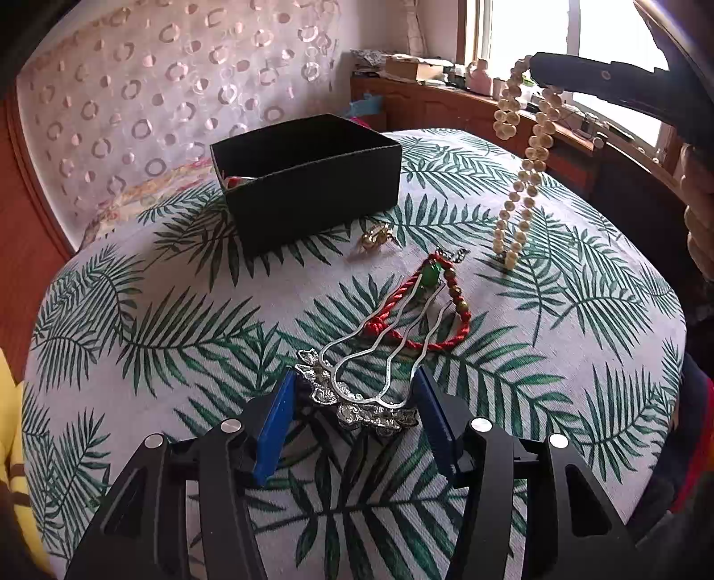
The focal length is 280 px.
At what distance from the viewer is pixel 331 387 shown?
113 millimetres

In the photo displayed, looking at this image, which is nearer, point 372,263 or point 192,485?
point 192,485

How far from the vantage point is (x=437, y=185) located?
0.803 feet

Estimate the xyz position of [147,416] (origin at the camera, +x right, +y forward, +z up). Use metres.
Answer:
(-0.115, 0.109, -0.063)

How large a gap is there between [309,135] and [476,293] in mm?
221

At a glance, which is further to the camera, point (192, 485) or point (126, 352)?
point (126, 352)

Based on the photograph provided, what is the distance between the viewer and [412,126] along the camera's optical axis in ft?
4.811

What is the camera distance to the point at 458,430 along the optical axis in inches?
2.91

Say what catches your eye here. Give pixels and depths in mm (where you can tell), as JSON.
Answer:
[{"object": "silver hair comb", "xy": [359, 415], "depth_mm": 107}, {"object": "necklace", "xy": [525, 170]}, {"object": "red cord bracelet", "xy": [429, 308]}, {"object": "black box", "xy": [313, 179], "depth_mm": 160}, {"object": "cluttered wooden sill", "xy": [446, 90], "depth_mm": 1111}, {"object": "cloth", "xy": [179, 321], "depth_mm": 149}]

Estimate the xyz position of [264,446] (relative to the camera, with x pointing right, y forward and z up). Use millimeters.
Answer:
(-27, 70, -43)

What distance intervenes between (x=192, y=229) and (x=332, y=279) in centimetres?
15.1

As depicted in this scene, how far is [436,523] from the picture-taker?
0.277 ft

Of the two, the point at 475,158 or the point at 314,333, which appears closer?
the point at 314,333

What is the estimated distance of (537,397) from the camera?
11.7 centimetres

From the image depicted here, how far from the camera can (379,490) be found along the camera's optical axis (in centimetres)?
9.6

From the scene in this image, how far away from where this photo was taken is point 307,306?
0.156 metres

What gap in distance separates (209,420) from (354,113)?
73.97 inches

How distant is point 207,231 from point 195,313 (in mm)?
90
